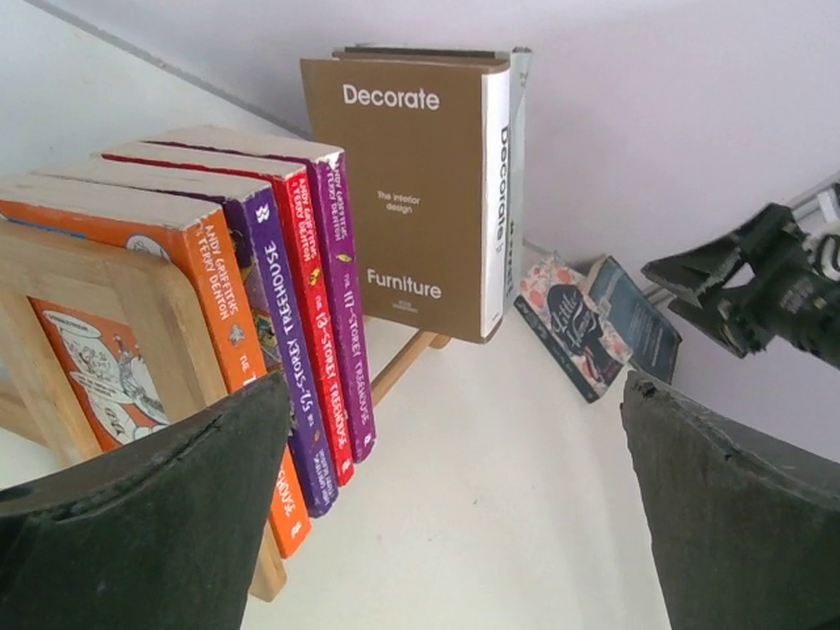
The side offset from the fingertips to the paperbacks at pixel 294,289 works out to 0.080 metres to the left.
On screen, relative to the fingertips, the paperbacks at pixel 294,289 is higher.
